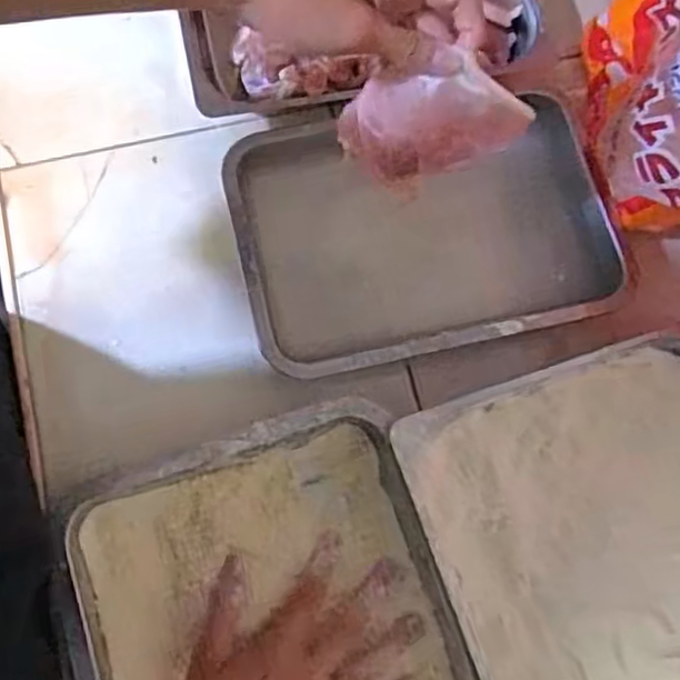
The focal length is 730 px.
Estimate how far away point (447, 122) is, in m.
0.486
